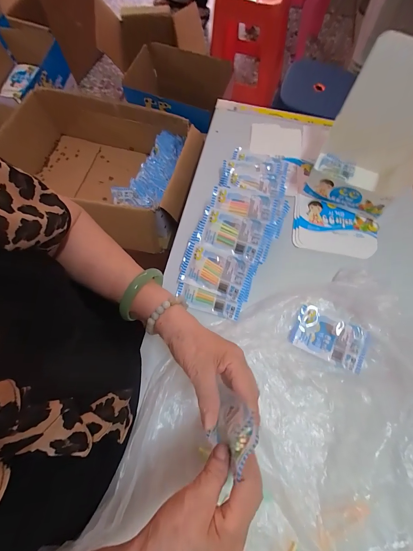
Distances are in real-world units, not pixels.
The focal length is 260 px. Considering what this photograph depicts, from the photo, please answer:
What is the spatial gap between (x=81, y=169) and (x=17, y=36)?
69.5 cm

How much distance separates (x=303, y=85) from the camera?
1.109 meters

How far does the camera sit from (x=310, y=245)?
443 millimetres

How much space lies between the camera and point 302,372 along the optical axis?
37.0 cm

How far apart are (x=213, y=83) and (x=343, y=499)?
117.3cm

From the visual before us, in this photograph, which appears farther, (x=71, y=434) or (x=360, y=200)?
(x=360, y=200)

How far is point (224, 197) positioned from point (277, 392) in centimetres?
30.5

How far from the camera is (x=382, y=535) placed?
31.1 cm

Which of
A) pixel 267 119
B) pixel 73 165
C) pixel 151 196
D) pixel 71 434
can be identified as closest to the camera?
pixel 71 434

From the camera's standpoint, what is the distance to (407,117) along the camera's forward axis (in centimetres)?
40.1

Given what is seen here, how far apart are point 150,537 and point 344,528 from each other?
0.264 meters

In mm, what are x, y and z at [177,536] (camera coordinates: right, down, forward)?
(-22, 208, 211)

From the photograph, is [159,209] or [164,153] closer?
[159,209]

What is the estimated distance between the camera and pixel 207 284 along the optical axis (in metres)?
0.408

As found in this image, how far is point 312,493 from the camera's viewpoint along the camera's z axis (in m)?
0.325

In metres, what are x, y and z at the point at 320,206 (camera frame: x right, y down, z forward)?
(0.211, -0.128, 0.463)

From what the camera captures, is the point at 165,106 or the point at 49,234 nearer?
the point at 49,234

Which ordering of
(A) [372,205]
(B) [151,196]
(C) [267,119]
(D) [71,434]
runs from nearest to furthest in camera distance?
1. (D) [71,434]
2. (A) [372,205]
3. (C) [267,119]
4. (B) [151,196]

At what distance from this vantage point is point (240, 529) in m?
0.217

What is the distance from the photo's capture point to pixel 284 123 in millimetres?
533

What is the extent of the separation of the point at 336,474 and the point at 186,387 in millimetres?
224

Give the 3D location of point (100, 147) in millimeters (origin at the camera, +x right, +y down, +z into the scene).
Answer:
(-332, -409, 834)

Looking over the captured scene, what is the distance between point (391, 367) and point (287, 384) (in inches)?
5.76
